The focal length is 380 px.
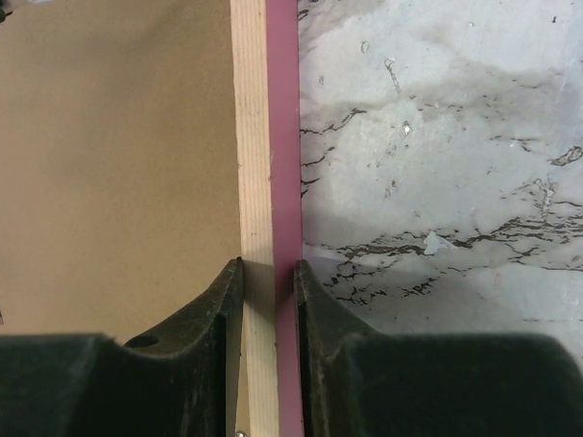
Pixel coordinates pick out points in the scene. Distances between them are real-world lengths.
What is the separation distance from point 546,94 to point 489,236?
0.042 metres

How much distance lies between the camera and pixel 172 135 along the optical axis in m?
0.171

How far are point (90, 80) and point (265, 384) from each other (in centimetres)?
17.7

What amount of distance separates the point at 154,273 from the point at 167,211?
0.121 ft

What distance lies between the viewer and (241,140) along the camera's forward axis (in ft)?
0.442

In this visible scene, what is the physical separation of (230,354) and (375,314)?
0.061 meters

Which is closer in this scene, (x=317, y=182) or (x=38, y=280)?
(x=317, y=182)

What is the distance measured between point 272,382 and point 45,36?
0.227 metres

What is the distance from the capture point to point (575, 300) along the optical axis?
0.105m

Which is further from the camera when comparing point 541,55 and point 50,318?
point 50,318

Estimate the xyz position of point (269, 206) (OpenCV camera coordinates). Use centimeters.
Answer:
(-0.8, -0.4, 13.3)

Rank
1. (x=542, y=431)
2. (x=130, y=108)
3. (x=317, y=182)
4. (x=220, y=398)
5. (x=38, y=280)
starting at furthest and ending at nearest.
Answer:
(x=38, y=280) → (x=130, y=108) → (x=317, y=182) → (x=220, y=398) → (x=542, y=431)

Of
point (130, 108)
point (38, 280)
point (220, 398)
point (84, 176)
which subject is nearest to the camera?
point (220, 398)

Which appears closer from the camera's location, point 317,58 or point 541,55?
point 541,55

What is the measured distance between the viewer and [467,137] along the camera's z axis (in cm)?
11.3

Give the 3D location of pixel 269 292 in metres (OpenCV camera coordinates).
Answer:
(-0.008, 0.027, 0.140)

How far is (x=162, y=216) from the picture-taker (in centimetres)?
18.4

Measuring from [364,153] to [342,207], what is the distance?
0.071ft

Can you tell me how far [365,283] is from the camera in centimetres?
14.0

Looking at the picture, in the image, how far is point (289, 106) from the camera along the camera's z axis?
137 mm

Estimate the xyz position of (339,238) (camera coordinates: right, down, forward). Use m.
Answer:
(0.018, 0.008, 0.143)

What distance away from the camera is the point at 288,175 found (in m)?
0.139

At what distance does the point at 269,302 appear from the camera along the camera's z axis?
0.141 meters
